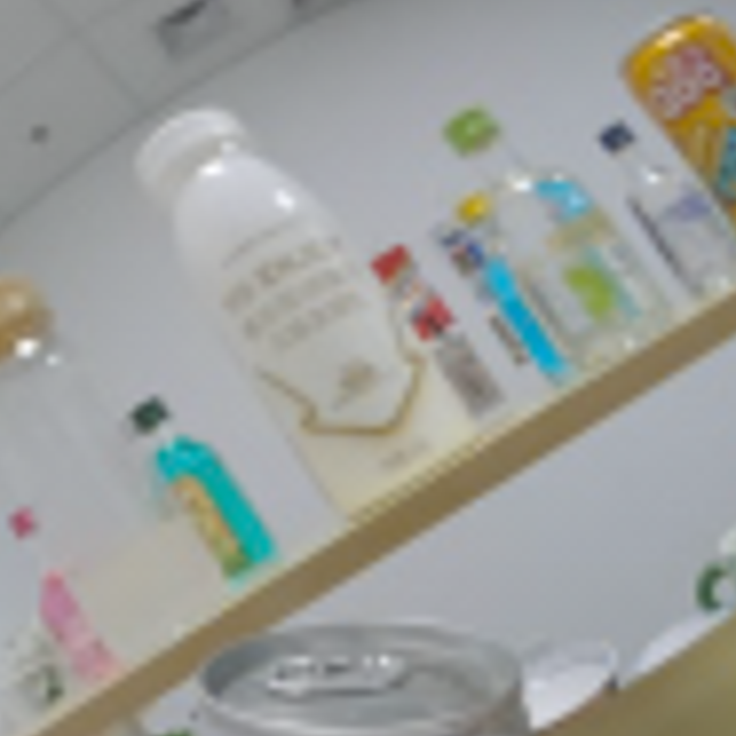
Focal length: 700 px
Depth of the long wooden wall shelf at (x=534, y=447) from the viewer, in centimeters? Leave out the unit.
17.7
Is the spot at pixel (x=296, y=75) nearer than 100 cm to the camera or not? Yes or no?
No
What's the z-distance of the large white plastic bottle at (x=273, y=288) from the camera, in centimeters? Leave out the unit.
20.2
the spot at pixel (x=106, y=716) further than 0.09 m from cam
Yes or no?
Yes
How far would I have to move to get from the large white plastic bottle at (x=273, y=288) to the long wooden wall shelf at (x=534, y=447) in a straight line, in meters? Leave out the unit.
0.087
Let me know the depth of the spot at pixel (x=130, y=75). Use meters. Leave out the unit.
1.981
